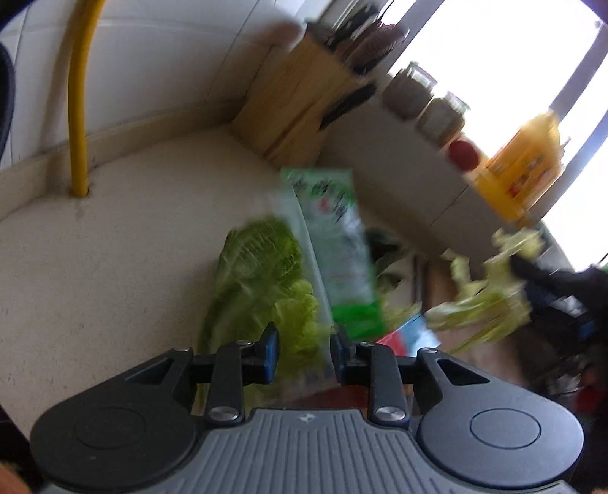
Question: Order the point at 360,82 and the point at 423,181 by distance to the camera: which is closest?
Answer: The point at 360,82

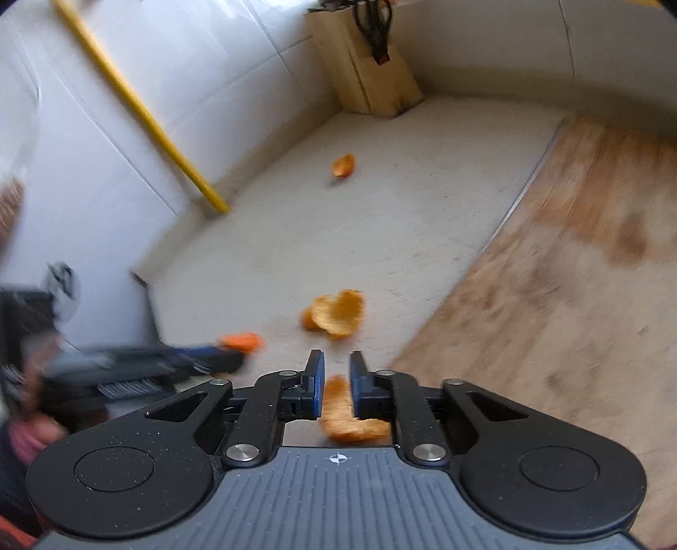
Question: Order the point at 134,370 and the point at 491,180 by distance to the camera: which is closest?
Answer: The point at 134,370

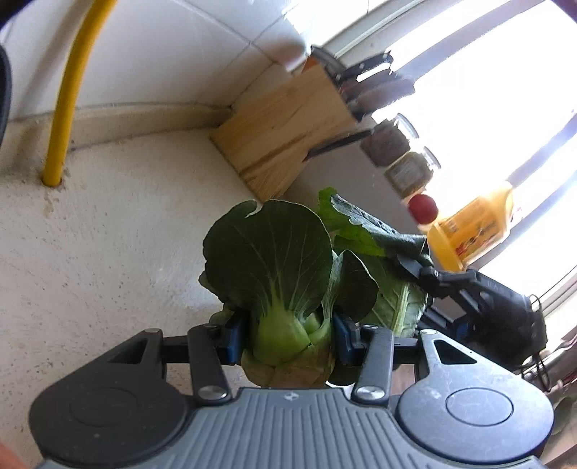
Question: Order the point at 224,70 and the point at 383,49 by distance to the camera: which is closest?
Answer: The point at 224,70

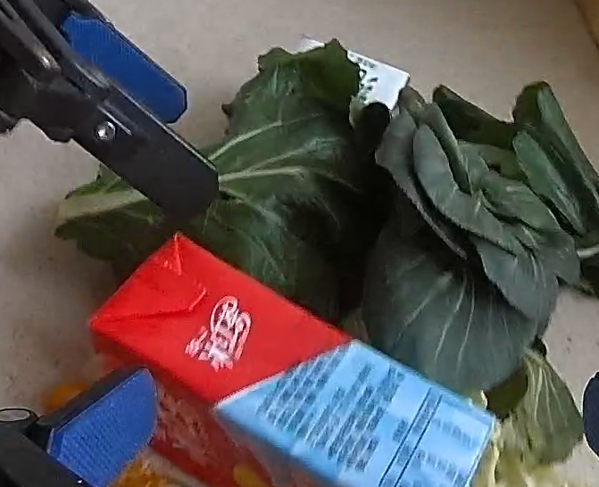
Question: Order the point at 103,285 and the point at 503,385 by distance to the camera: which is closest?
Answer: The point at 503,385

